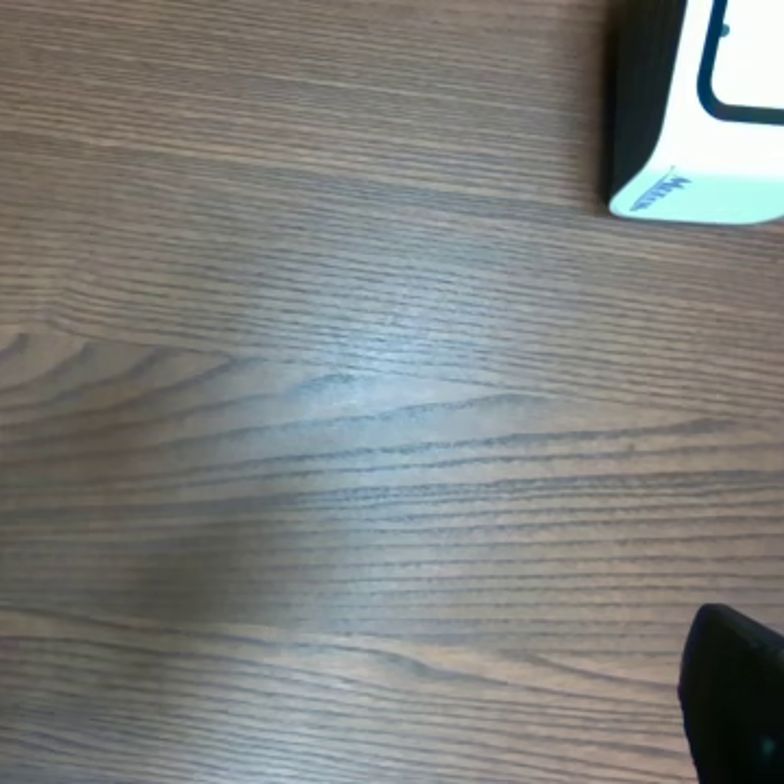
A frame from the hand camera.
Specify the displacement of the fingertips to the scanner at x=756, y=99, resolved along the gripper's left-right, up-down and forward-back axes.
Options: 0.182 m left / 0.055 m up / 0.232 m forward | 0.182 m left / 0.055 m down / 0.232 m forward | 0.182 m right / 0.055 m down / 0.232 m forward | 0.182 m right / 0.055 m up / 0.232 m forward
Answer: 0.182 m right / 0.055 m up / 0.232 m forward
